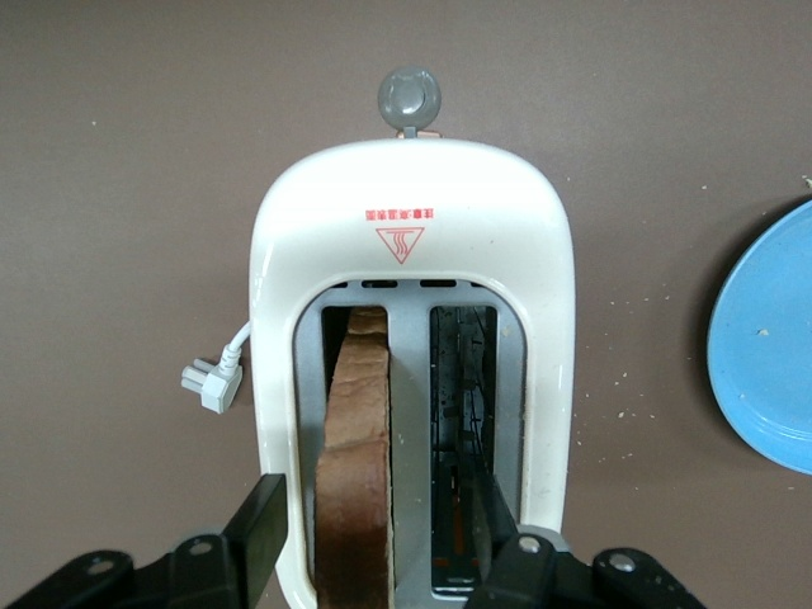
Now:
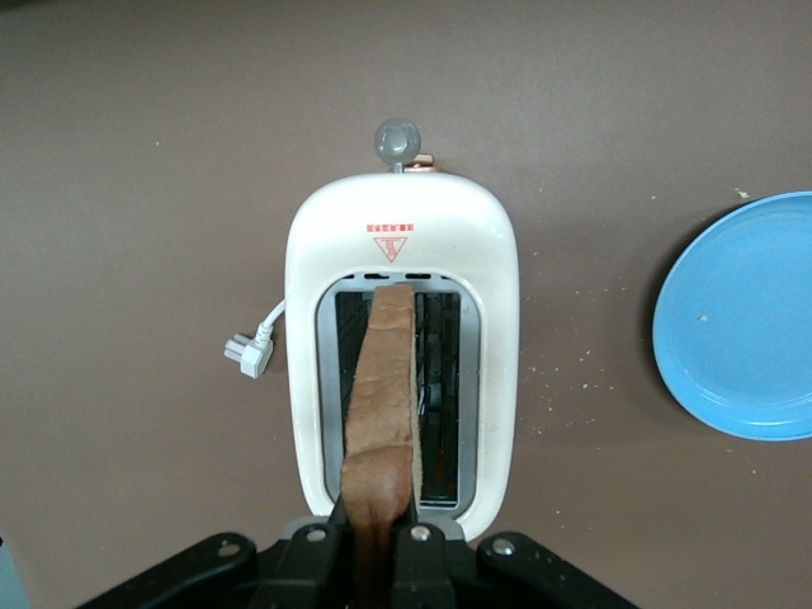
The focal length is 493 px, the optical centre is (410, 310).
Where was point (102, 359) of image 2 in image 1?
[29, 392]
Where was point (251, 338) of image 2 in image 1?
[215, 364]
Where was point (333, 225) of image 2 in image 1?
[317, 211]
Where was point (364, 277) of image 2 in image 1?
[362, 285]
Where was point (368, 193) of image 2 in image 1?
[367, 165]
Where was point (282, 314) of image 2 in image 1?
[249, 334]
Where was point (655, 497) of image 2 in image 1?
[703, 545]
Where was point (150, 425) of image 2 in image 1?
[92, 471]
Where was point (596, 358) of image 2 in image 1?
[635, 381]
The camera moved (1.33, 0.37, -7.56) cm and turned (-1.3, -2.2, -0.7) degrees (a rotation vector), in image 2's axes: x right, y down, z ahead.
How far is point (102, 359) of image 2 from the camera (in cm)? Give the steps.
Match in image 1: (29, 392)
Lens distortion: small
With the camera's turn undone = (29, 392) rotated by (1.3, 2.2, 0.7) degrees = (59, 374)
Parallax in x = 59 - 102 = -43 px
Pixels from centre = 59 - 410 = -351 px
Depth = (focal length × move right - pixels from centre × move ahead) / parallax = (493 × 1.33 - (-351) × (-7.56)) / (-43) = (655.69 - 2653.56) / (-43) = -1997.87 / (-43) = 46.5 cm
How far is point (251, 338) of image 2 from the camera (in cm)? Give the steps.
Match in image 1: (215, 364)
Lens distortion: small
With the camera's turn undone = (215, 364) rotated by (1.3, 2.2, 0.7) degrees = (236, 350)
Parallax in x = 236 - 251 = -15 px
Pixels from centre = 236 - 410 = -174 px
Depth = (focal length × move right - pixels from centre × move ahead) / parallax = (493 × 1.33 - (-174) × (-7.56)) / (-15) = (655.69 - 1315.44) / (-15) = -659.75 / (-15) = 44.0 cm
